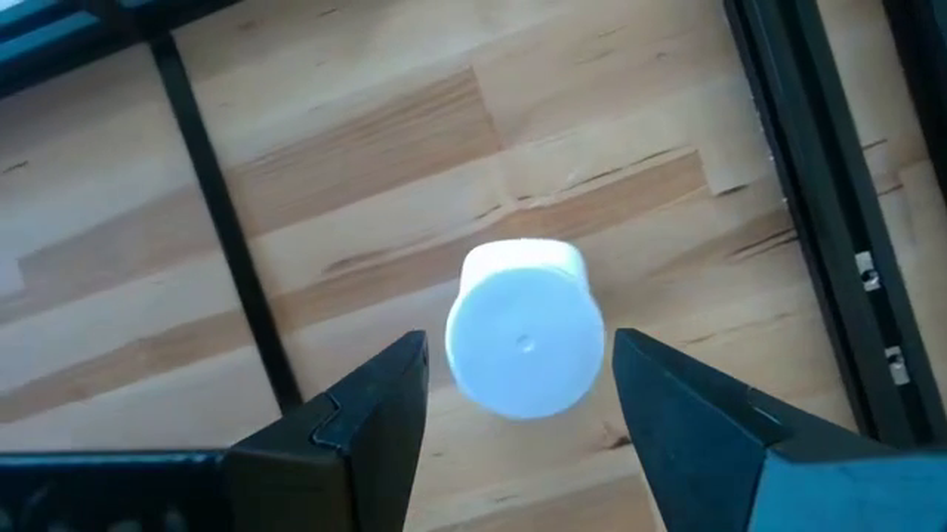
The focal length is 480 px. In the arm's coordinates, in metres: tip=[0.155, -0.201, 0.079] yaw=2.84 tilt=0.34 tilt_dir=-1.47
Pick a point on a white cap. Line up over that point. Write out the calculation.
White cap: at (524, 339)
Going straight down, the gripper lands at: (531, 338)
Offset right in the picture ≈ -0.002 m
Offset up in the picture ≈ -0.001 m
Picture right, in the arm's axes = (cos(yaw), sin(yaw)) = (cos(2.84), sin(2.84)) = (-0.955, 0.297)
Picture up, in the arm's axes = (-sin(yaw), cos(yaw)) = (-0.297, -0.955)
Move = offset right · picture right + offset up · picture up = -0.002 · (-0.955, 0.297) + (-0.001) · (-0.297, -0.955) = (0.002, 0.000) m
Goal = tip + move = (0.155, -0.201) + (0.002, 0.000) = (0.157, -0.201) m
Distance to move = √(0.002² + 0.000²) = 0.002 m
Lined up already (within 0.02 m)? 0.002 < 0.02, so yes
